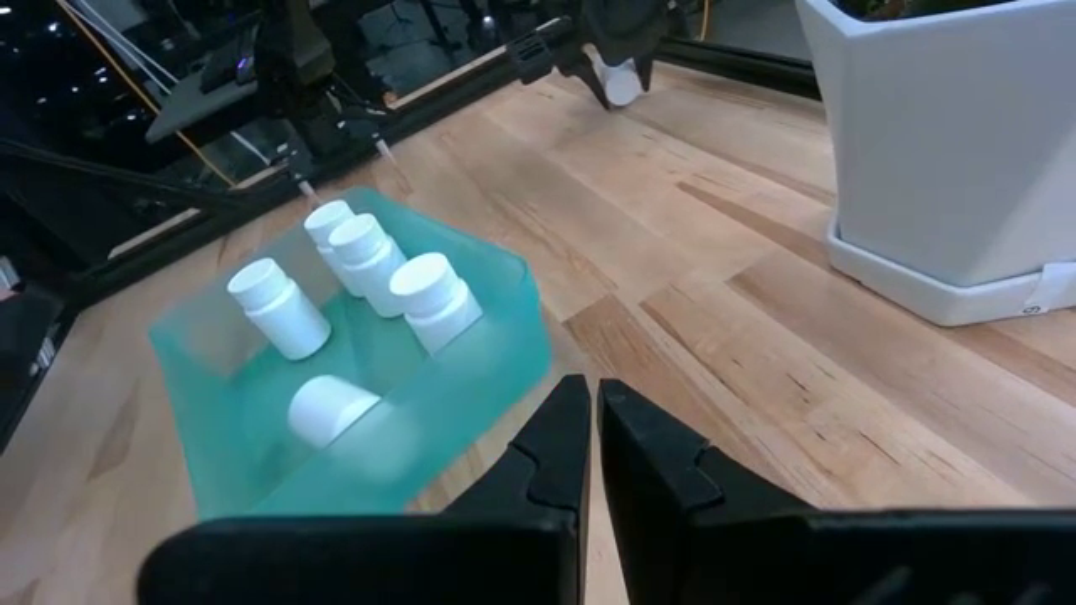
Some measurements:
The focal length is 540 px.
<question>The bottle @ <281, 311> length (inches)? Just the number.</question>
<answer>3.0</answer>
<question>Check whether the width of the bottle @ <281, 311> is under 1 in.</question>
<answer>No</answer>
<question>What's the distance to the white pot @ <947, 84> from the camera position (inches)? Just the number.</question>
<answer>7.2</answer>
